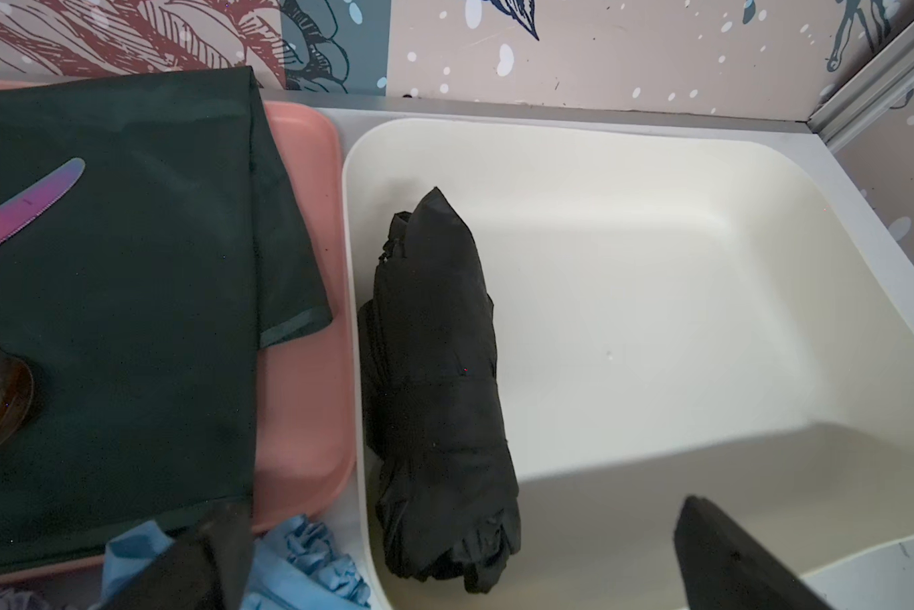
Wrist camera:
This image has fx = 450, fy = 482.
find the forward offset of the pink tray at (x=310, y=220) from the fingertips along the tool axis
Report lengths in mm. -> approximately 226 mm
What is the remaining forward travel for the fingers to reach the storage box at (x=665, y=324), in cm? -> approximately 22.4 cm
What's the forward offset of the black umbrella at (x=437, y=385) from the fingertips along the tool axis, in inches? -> approximately 4.0 in
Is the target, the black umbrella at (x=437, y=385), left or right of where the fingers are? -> left
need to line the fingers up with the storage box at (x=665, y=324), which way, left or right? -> right
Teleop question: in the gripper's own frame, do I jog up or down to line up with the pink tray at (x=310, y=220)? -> down
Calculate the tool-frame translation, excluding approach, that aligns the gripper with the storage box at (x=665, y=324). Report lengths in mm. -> right: 152 mm and down: 106 mm
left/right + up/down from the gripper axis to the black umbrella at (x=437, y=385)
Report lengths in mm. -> left: 13 mm and down: 55 mm
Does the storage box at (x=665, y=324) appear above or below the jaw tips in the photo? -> above
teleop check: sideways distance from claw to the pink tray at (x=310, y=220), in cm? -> left: 10.6 cm
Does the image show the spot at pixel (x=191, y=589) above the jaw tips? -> no
